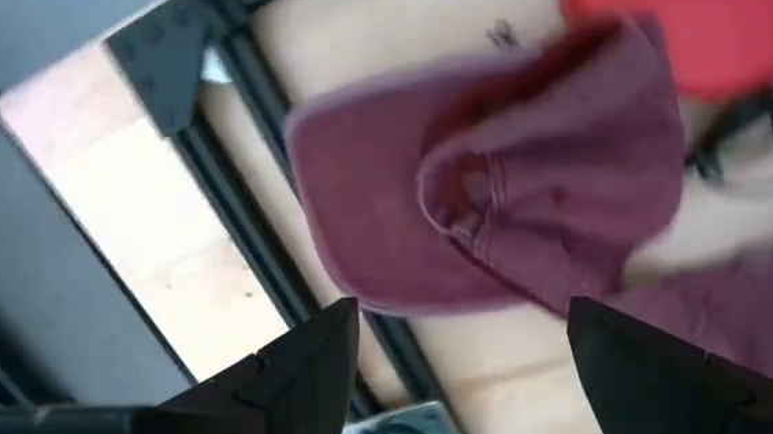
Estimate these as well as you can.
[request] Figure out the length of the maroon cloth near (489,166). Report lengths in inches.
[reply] Around 8.4 inches long.
